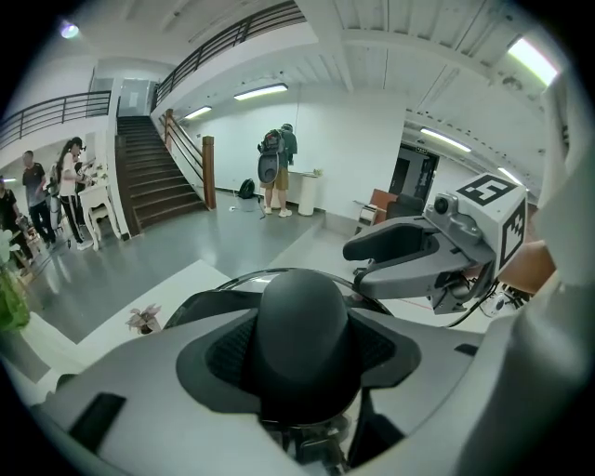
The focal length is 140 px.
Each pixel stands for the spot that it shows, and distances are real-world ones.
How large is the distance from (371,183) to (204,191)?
119.13 inches

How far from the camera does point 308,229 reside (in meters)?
2.07

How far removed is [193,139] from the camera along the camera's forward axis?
11.204 ft

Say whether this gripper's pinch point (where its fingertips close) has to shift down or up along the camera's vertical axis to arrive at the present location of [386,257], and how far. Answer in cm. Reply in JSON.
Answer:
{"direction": "up", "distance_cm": 3.1}

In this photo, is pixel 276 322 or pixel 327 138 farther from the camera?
pixel 327 138

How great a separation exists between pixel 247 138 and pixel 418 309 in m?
4.47

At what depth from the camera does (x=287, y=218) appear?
2344 millimetres

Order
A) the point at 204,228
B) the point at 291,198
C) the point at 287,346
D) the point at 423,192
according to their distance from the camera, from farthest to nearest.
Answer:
1. the point at 423,192
2. the point at 291,198
3. the point at 204,228
4. the point at 287,346

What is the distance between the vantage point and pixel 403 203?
154.0 cm

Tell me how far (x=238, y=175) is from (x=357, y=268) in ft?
11.48

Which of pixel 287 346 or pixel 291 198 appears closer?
pixel 287 346

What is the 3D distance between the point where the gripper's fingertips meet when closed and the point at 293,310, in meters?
0.02

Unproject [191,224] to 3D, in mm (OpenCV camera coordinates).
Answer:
(-1598, -232, 1754)

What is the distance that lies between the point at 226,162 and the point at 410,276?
4.38 meters

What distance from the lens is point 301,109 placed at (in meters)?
2.17

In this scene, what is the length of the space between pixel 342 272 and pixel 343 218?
1.27 meters

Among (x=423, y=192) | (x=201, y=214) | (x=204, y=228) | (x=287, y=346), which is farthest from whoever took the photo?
(x=423, y=192)

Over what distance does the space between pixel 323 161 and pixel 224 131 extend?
286.4 cm

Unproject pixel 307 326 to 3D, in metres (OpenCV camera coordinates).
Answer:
(0.005, 0.058, 0.085)

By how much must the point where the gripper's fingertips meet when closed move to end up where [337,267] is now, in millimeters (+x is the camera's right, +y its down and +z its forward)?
(494, 306, 1709)

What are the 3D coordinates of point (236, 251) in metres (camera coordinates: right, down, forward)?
(-0.668, 0.118, 1.402)

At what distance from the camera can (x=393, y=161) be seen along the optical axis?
2004 millimetres

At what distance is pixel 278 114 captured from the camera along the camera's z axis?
2360 mm

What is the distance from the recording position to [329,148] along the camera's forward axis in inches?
91.55

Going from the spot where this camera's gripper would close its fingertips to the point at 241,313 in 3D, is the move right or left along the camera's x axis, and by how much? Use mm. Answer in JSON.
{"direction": "left", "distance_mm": 52}

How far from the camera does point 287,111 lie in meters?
2.27

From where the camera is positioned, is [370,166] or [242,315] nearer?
[242,315]
